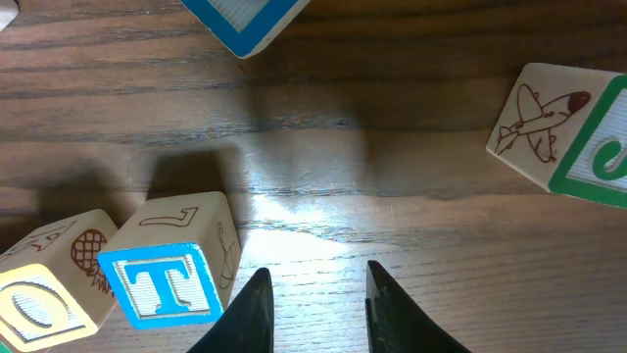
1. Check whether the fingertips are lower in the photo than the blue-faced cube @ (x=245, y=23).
yes
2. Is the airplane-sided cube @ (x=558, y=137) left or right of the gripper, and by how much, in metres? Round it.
right: 0.06 metres
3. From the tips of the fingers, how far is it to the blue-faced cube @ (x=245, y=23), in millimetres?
around 74 millimetres
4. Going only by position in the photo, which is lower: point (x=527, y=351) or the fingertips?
point (x=527, y=351)
